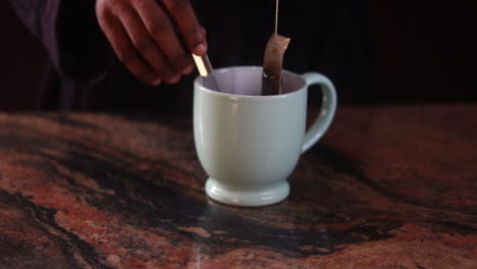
Prompt: How far away from the viewer does the mug base sit?
1) 32.2 inches
2) 16.5 inches
Response: 1

Prompt: How far away from the viewer does the tea bag sit?
1) 30.9 inches
2) 49.6 inches
3) 19.2 inches
Response: 1

Prompt: How far away from the viewer does the mug rim sit?
1) 19.3 inches
2) 7.9 inches
3) 30.2 inches
4) 12.3 inches
Response: 3

Prompt: How far away from the viewer does the white ceramic mug sit?
1) 14.8 inches
2) 30.7 inches
3) 63.9 inches
4) 7.1 inches
Response: 2

Prompt: How far away from the viewer does the spot at pixel x=116, y=216 sit?
1) 277.2 inches
2) 64.6 inches
3) 31.2 inches
4) 133.8 inches
Response: 3

Prompt: How far away from the viewer does the spot at pixel x=403, y=190 sit?
1) 16.0 inches
2) 71.0 inches
3) 33.8 inches
4) 149.4 inches
Response: 3

Prompt: If I drew a straight line from the mug rim located at x=250, y=96 to the white ceramic mug located at x=255, y=133, how long would it be?
1) 1.3 inches
2) 2.4 inches
3) 4.6 inches
Response: 1

Prompt: Where along the depth axis is the spot at pixel x=62, y=0, counting from the camera?
1) 22.5 inches
2) 38.7 inches
3) 66.5 inches
4) 13.1 inches
Response: 2

